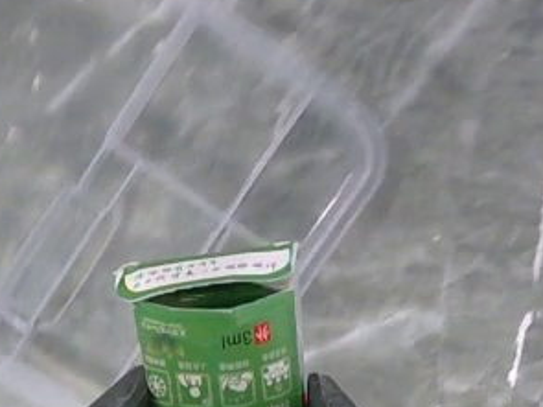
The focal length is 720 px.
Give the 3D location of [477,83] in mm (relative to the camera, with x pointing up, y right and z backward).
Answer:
(45, 78, -281)

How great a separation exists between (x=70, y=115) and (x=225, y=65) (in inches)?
2.35

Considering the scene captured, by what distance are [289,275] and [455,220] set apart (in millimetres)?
164

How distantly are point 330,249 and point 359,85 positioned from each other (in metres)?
0.062

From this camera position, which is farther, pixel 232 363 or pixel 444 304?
pixel 444 304

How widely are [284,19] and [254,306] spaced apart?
17.0 centimetres

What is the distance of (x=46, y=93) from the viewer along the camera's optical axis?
0.883 feet

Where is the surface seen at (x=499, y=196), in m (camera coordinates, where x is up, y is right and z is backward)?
(0.002, 0.088, -0.282)

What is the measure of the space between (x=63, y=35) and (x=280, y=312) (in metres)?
0.178

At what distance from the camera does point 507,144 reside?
11.11 inches

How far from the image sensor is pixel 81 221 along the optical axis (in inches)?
10.64

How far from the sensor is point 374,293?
279 mm

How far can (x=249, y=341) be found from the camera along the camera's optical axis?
0.128 meters

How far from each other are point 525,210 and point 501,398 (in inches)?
2.97

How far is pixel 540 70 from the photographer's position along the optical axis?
28.3cm

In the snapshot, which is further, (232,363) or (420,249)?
(420,249)

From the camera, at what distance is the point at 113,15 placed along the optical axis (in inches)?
10.66

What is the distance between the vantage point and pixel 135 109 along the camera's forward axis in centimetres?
27.2

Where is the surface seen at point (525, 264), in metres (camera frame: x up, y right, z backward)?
(-0.024, 0.100, -0.283)

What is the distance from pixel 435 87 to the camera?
280 millimetres

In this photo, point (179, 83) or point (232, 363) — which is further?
point (179, 83)
